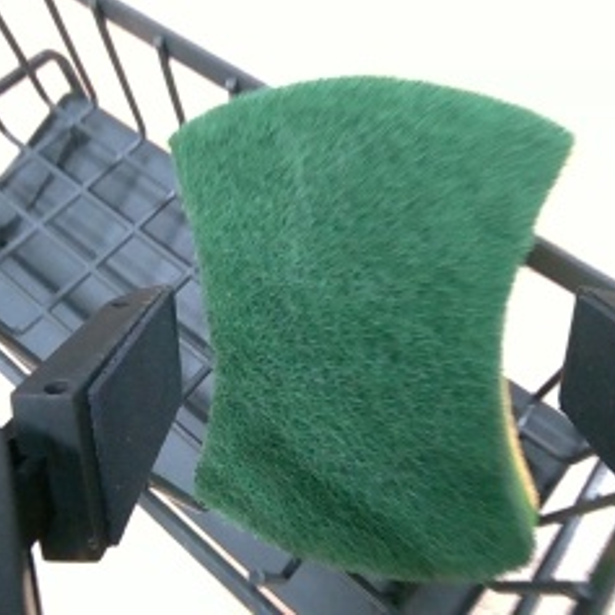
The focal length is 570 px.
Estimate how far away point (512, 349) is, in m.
0.217
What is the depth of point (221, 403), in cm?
11.4
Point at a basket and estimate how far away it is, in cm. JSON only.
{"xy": [3, 190], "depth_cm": 21.4}
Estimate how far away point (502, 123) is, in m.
0.098
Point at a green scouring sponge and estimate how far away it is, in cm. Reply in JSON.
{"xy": [367, 180], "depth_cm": 10.3}
